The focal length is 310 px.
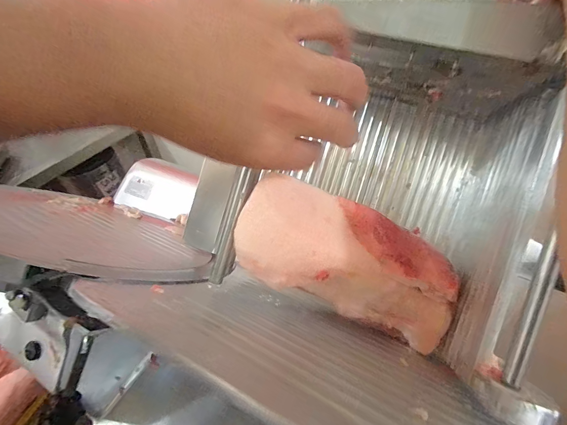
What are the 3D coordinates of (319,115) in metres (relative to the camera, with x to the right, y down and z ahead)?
(0.019, -0.051, 0.164)

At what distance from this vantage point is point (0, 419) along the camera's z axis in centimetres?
60.4

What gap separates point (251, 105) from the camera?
152 mm

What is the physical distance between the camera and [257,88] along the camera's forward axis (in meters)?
0.151

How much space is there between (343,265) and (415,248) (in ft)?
0.221

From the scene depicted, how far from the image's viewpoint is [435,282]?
0.824 ft

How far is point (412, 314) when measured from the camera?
10.93 inches

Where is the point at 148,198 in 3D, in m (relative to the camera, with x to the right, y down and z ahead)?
(-0.268, -0.029, 0.613)

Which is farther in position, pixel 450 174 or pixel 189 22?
pixel 450 174

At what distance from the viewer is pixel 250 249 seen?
0.251 meters

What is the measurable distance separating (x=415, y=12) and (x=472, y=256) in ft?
0.673

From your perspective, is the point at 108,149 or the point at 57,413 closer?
the point at 57,413

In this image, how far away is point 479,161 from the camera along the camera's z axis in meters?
0.316

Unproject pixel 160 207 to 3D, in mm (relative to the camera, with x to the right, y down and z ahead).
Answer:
(-250, -10, 629)

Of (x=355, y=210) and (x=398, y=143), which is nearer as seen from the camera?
(x=355, y=210)

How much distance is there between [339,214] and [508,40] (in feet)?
0.550

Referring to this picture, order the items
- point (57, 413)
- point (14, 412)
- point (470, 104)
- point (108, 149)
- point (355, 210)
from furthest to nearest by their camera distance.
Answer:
point (108, 149), point (57, 413), point (14, 412), point (470, 104), point (355, 210)

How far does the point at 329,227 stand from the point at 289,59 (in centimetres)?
13.8

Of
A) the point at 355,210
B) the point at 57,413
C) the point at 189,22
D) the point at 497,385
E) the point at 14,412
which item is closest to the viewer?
the point at 189,22

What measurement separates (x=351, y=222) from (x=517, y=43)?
6.58 inches

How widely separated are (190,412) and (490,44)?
1.542 ft

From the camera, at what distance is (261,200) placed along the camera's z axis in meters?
0.254

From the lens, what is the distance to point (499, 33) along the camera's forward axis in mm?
212
